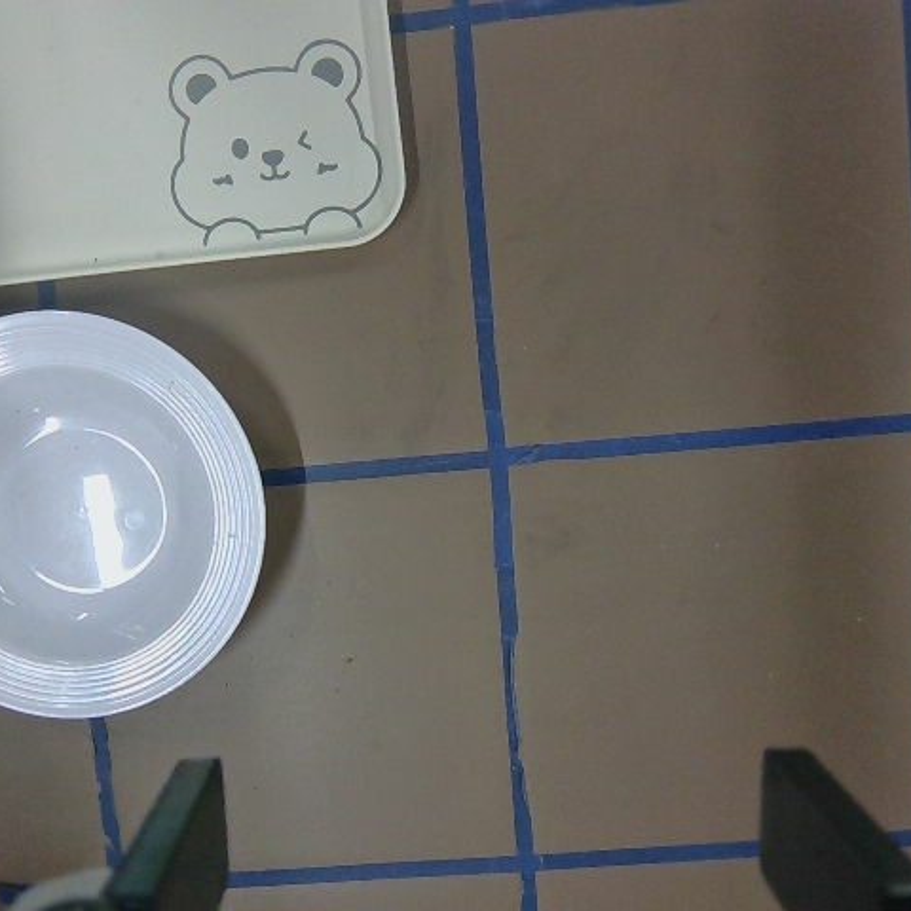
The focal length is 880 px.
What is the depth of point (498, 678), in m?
0.506
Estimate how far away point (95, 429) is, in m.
0.495
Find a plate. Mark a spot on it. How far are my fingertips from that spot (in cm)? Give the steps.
Where the fingertips would meet: at (486, 773), depth ≈ 16.0 cm
Plate: at (65, 503), depth ≈ 50.3 cm
Ahead = object depth - fingertip depth = 50.3 - 16.0 = 34.3 cm
Right of the fingertips ≈ -21.5 cm
Down from the fingertips ≈ -3.0 cm
Total distance = √(ahead² + right² + down²) = √(34.3² + (-21.5)² + (-3.0)²) = 40.6 cm
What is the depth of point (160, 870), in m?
0.113
